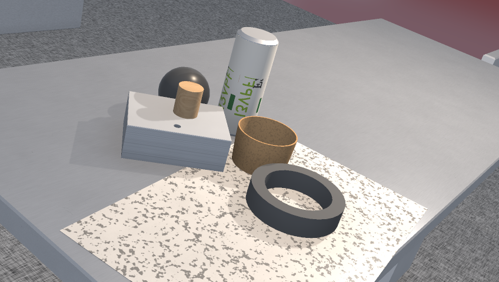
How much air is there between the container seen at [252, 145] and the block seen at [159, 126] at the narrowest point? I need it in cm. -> 1.2
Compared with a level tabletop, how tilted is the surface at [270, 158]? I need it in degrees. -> 86
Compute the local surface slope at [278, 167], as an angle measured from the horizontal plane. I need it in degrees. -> 1
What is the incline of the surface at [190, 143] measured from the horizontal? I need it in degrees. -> 90
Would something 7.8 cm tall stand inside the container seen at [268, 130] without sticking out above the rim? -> No.
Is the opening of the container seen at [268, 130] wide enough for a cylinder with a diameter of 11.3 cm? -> No.
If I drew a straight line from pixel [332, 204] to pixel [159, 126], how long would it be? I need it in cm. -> 20.4
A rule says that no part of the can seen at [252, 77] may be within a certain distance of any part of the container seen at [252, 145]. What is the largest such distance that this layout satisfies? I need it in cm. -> 2.3
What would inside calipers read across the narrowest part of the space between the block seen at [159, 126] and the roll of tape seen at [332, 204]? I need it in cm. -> 3.8
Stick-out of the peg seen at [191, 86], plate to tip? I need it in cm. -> 3.4
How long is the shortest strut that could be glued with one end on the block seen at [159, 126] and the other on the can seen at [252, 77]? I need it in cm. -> 1.2
